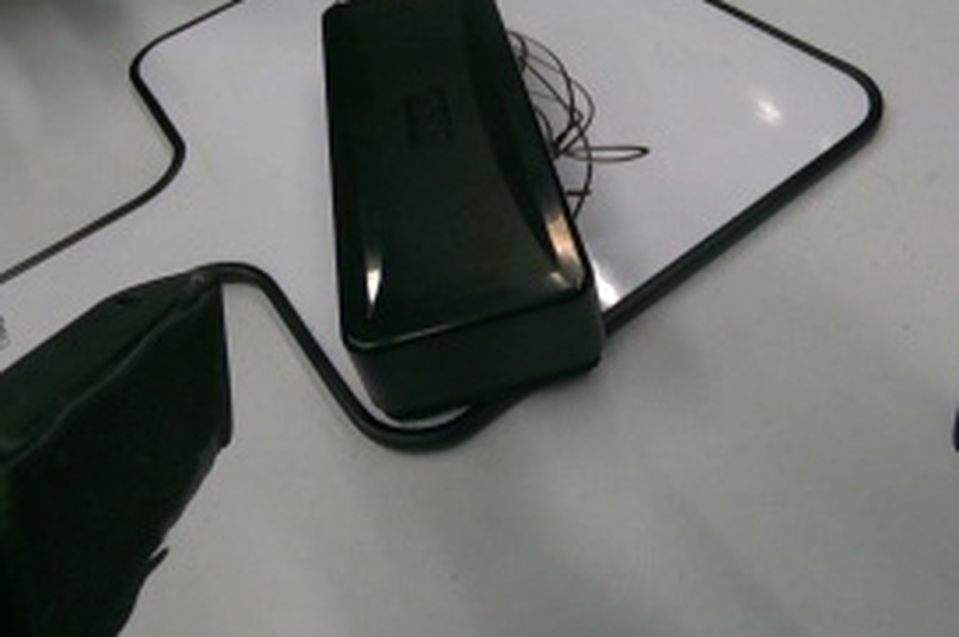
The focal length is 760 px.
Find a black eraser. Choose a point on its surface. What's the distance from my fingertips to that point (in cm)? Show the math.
Where the fingertips would meet: at (573, 281), depth ≈ 11.2 cm
Black eraser: at (470, 309), depth ≈ 14.2 cm
Ahead = object depth - fingertip depth = 14.2 - 11.2 = 3.0 cm
Right of the fingertips ≈ -1.7 cm
Down from the fingertips ≈ 0.7 cm
Straight-line distance = sqrt(ahead^2 + right^2 + down^2) = sqrt(3.0^2 + (-1.7)^2 + 0.7^2) = 3.5 cm
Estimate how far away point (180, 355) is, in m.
0.076
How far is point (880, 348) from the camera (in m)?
0.160
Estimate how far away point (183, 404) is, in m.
0.076
